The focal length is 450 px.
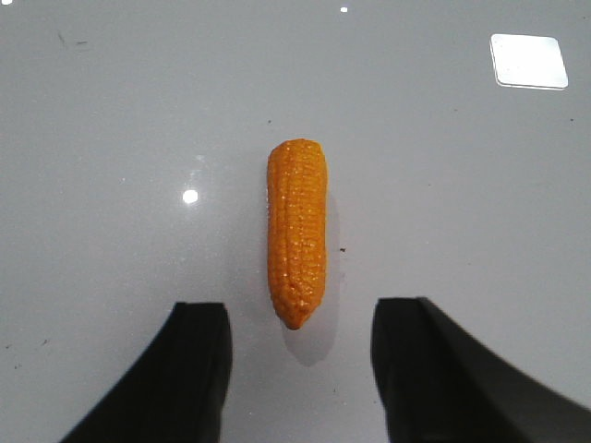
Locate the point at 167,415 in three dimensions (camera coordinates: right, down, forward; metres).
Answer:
(-0.021, 0.034, 0.076)

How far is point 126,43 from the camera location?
43.2 centimetres

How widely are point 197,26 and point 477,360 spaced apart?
1.430ft

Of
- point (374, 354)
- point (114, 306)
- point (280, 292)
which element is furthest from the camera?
point (114, 306)

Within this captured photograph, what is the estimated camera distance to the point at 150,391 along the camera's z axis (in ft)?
0.266

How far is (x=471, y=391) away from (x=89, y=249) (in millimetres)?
305

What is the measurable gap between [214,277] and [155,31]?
0.262 metres

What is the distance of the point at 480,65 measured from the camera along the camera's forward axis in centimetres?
42.9

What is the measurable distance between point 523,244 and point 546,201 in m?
0.046

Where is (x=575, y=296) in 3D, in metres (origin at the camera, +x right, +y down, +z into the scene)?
(0.197, 0.060, 0.320)

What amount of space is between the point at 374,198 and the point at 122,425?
29.9cm

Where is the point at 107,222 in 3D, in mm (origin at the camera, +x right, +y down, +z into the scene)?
(-137, 9, 339)

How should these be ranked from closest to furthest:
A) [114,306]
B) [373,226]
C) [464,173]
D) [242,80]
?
[114,306] < [373,226] < [464,173] < [242,80]

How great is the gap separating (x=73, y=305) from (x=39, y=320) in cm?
2.2

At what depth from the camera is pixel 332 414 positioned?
0.915ft

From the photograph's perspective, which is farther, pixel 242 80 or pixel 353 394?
pixel 242 80

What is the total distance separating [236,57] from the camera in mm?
427

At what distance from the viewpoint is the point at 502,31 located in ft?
1.485

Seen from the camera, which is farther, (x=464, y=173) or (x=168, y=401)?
(x=464, y=173)

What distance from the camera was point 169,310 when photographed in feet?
1.007

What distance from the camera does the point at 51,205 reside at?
1.131 ft

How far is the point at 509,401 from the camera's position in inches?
2.88
